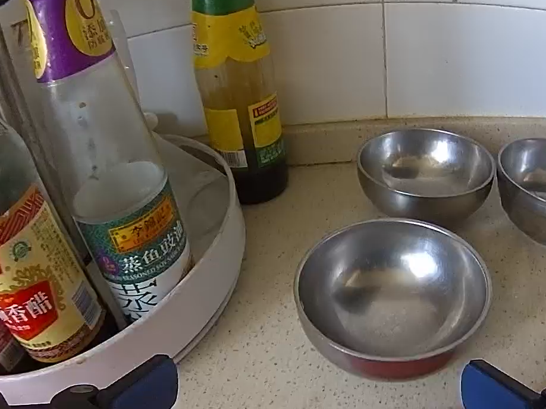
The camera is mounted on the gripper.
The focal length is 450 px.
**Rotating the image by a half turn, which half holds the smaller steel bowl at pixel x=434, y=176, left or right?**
left

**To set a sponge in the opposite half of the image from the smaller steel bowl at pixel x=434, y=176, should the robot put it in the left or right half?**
left

